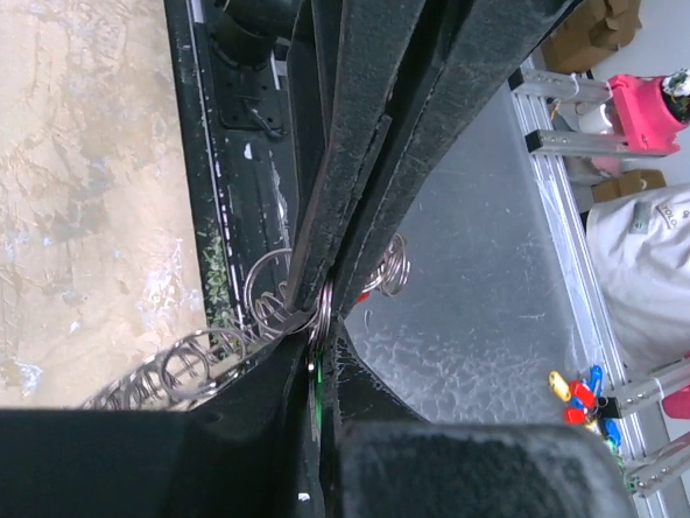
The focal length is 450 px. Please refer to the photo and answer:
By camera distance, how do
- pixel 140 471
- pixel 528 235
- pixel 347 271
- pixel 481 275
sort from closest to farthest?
pixel 140 471
pixel 347 271
pixel 481 275
pixel 528 235

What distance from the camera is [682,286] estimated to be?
0.878 m

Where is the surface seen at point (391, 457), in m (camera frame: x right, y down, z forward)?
(0.003, 0.014, 0.032)

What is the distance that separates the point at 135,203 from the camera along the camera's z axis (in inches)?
16.80

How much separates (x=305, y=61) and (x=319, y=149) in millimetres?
28

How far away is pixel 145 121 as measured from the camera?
1.476 ft

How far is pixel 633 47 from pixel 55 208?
8.803ft

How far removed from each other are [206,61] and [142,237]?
0.706 feet

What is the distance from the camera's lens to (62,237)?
0.390m

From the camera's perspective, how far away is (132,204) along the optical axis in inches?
16.72

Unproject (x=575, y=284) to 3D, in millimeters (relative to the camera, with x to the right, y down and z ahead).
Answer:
(364, 40, 714)

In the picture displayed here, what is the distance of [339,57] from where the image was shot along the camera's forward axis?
3.12 inches

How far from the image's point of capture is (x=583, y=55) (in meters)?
2.265

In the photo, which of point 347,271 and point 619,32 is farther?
point 619,32

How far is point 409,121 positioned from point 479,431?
0.211 ft

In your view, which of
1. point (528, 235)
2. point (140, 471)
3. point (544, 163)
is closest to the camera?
point (140, 471)

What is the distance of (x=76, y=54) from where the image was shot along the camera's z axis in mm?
433

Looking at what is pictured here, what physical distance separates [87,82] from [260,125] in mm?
171

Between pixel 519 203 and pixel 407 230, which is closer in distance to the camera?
pixel 407 230

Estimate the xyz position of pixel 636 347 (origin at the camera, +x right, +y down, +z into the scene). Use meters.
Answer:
(0.636, 0.192, 0.979)

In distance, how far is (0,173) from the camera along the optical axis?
1.243 feet

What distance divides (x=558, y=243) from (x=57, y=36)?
708 mm
